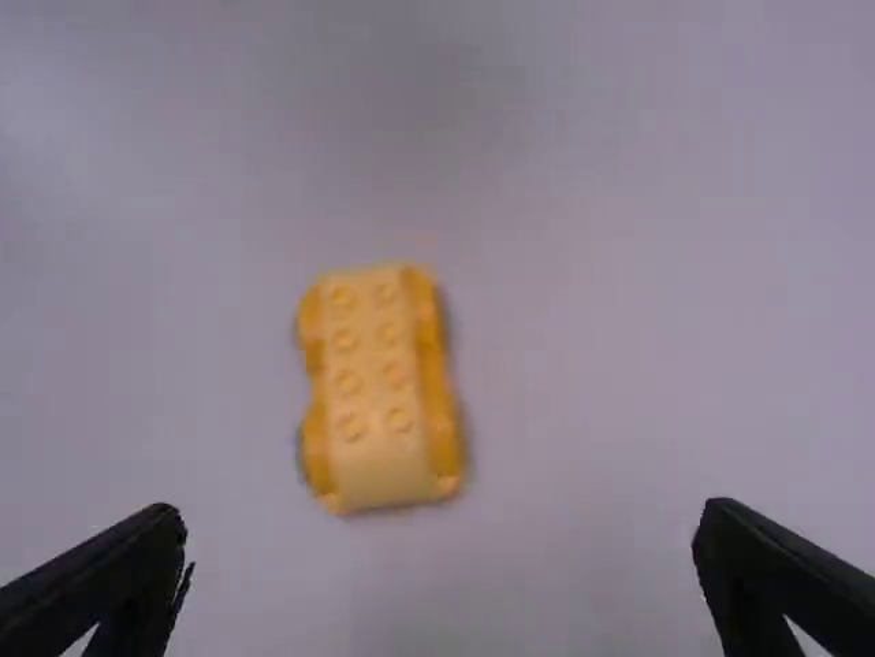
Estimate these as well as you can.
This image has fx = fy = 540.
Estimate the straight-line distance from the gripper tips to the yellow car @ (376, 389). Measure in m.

0.091 meters

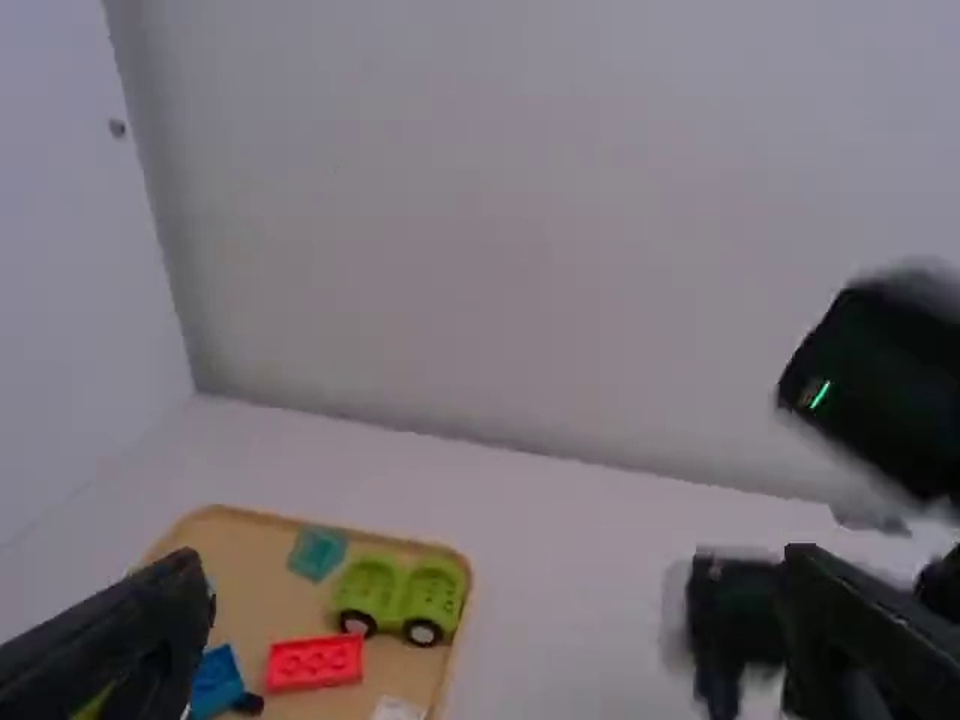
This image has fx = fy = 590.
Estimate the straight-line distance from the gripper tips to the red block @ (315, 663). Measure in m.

0.370 meters

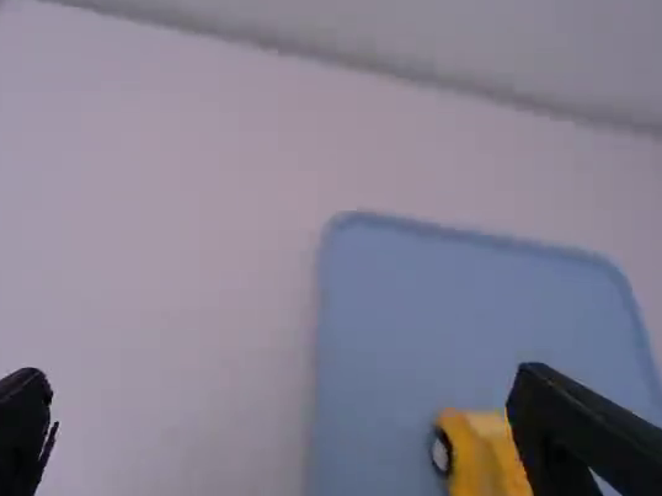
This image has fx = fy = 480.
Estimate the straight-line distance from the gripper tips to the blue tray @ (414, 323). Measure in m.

0.278 meters

